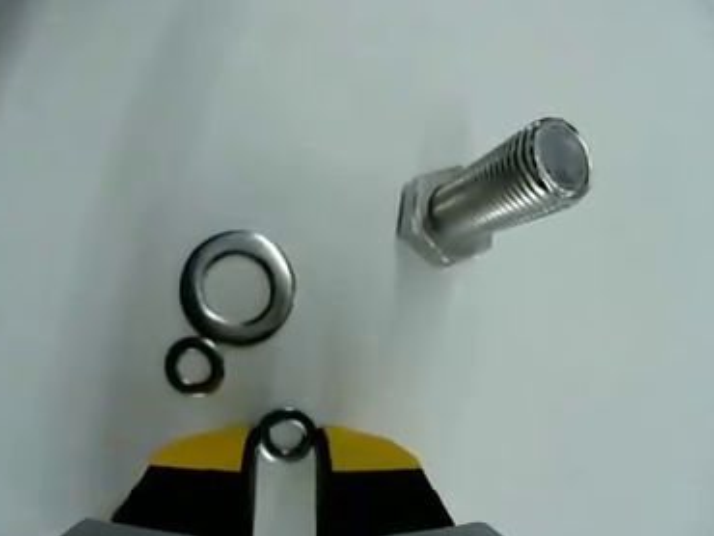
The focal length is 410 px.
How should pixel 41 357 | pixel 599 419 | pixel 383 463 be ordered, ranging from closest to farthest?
pixel 383 463
pixel 41 357
pixel 599 419

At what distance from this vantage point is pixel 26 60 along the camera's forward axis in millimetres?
111

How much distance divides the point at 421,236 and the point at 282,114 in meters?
0.061

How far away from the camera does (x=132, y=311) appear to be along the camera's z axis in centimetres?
11.5

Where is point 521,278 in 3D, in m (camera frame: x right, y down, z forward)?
(0.062, 0.004, 0.145)

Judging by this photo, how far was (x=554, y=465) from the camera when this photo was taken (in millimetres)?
144

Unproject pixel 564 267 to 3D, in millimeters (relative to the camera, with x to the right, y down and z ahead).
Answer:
(84, 0, 150)

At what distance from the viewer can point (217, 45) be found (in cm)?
12.8

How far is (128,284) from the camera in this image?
0.116 metres

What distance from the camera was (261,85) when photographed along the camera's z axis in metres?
0.130

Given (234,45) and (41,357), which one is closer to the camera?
(41,357)

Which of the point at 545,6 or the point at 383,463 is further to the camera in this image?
the point at 545,6

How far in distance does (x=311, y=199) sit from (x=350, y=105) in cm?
3.8

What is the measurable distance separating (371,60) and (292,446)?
0.452 ft

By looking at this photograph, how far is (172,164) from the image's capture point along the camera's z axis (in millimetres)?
122

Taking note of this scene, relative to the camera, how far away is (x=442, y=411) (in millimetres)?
135

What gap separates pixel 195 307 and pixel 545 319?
0.126 m
